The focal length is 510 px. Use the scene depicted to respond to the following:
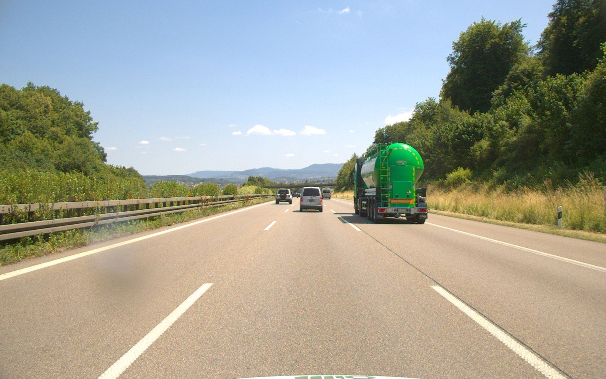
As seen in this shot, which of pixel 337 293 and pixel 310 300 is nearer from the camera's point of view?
pixel 310 300

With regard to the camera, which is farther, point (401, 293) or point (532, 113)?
point (532, 113)

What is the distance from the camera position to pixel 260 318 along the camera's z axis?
19.8 ft

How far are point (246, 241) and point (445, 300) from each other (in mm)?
8855

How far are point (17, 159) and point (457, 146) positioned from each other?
55352mm

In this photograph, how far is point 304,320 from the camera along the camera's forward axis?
602 cm

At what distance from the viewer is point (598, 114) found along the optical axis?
103 feet

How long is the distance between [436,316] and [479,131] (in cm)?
4928

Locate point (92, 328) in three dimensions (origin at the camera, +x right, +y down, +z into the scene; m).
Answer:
(-2.37, 1.49, 5.60)

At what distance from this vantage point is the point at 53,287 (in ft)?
25.6

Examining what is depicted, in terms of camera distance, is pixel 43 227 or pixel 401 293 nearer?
pixel 401 293

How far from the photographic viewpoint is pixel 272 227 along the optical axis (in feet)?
69.2

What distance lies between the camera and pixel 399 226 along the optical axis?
2261 cm

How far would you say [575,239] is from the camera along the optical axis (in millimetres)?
16371

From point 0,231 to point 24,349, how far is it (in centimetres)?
716

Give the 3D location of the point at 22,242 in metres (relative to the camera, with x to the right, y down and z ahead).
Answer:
(-6.83, 1.28, 12.19)

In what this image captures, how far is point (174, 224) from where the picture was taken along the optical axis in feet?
73.7

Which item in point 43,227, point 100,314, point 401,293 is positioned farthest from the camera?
point 43,227

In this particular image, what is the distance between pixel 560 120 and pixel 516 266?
26341mm

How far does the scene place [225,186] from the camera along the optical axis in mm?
46210

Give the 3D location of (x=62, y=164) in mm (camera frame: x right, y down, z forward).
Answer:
(-35215, -3017, 73225)

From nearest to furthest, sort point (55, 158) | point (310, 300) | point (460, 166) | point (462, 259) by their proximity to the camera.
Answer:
point (310, 300) → point (462, 259) → point (460, 166) → point (55, 158)

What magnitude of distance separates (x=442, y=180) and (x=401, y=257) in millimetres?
45849
